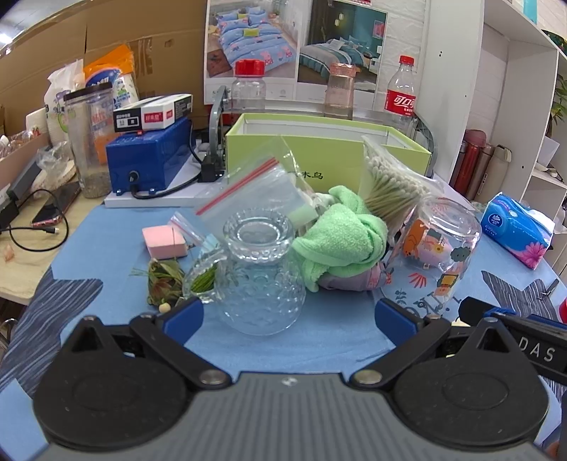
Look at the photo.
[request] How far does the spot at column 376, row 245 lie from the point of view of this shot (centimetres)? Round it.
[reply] 21 centimetres.
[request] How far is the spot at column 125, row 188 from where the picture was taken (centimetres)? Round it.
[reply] Depth: 35 centimetres.
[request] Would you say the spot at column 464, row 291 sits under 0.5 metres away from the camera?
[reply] yes
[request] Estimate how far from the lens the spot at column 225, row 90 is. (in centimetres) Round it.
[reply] 45 centimetres, roughly.
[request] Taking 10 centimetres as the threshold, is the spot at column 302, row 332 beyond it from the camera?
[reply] yes
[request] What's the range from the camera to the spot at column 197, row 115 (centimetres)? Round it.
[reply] Looks like 56 centimetres.
